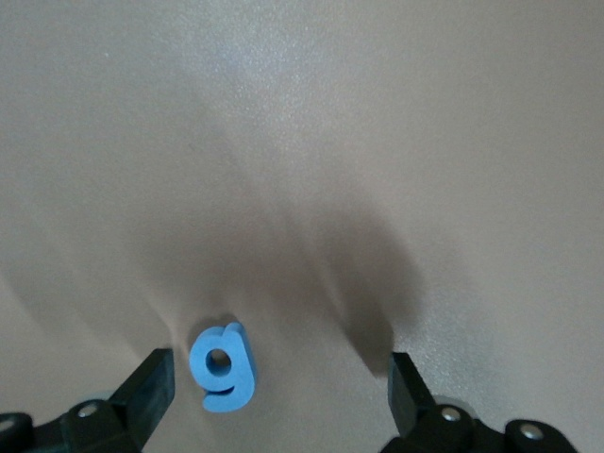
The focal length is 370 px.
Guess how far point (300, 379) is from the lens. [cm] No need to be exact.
15 cm.
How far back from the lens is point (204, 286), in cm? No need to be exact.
15 cm.
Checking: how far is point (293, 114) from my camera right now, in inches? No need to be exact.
5 in.
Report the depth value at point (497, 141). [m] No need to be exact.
0.14 m.
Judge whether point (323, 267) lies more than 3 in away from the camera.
Yes.
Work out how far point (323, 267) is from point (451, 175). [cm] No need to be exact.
6 cm.
